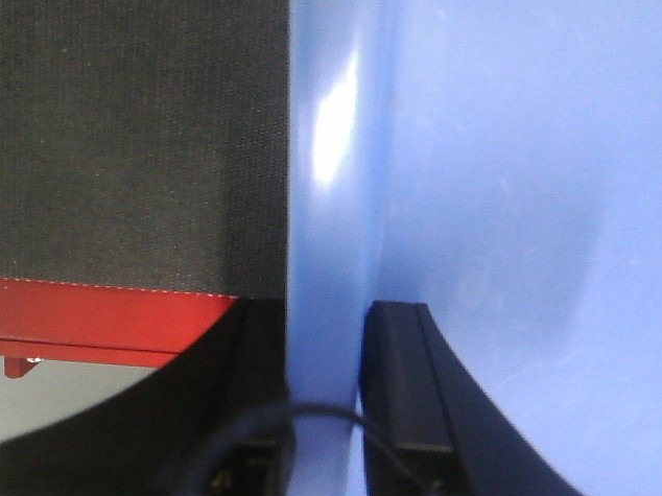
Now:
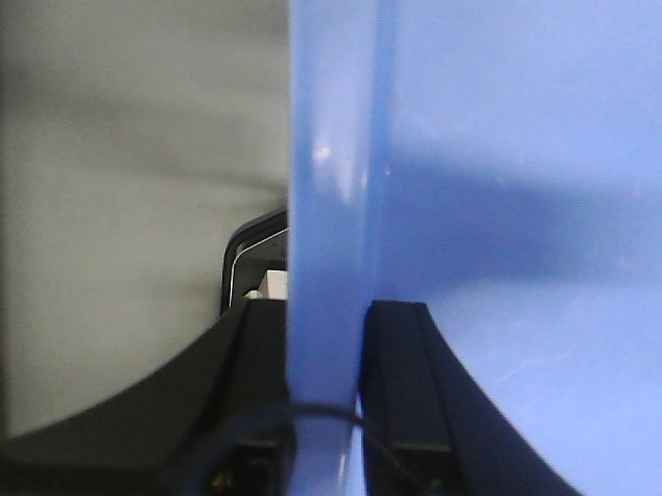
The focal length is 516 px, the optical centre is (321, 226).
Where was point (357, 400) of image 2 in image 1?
[357, 399]
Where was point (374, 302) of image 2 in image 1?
[374, 302]
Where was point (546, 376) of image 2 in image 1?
[552, 382]
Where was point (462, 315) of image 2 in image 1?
[464, 320]
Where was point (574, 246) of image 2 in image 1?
[576, 249]
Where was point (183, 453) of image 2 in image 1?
on the gripper
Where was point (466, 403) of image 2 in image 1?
on the gripper
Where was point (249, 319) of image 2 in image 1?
on the gripper
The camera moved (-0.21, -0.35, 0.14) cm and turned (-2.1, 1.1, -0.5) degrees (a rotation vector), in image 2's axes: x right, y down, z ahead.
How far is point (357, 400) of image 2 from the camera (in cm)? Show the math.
Match in image 1: (357, 399)
Lens distortion: small
With the camera's turn undone = (357, 399) rotated by (2.1, -1.1, 0.5) degrees = (345, 378)
Parallax in y = 378 − 400 = -22 px
Pixels from centre = 378 − 226 = 152 px
Depth = (focal length × move down − pixels from centre × move ahead) ÷ parallax = (516 × (-0.35) − 152 × 0.14) ÷ (-22) = (-180.6 − 21.28) ÷ (-22) = -201.88 ÷ (-22) = 9.2 cm
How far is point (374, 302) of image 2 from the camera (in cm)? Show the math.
Match in image 1: (374, 302)
Lens distortion: small
With the camera's turn undone = (374, 302) rotated by (2.1, -1.1, 0.5) degrees = (363, 283)
Parallax in y = 283 − 302 = -19 px
Pixels from centre = 283 − 226 = 57 px
Depth = (focal length × move down − pixels from centre × move ahead) ÷ parallax = (516 × (-0.35) − 57 × 0.14) ÷ (-19) = (-180.6 − 7.98) ÷ (-19) = -188.58 ÷ (-19) = 9.9 cm
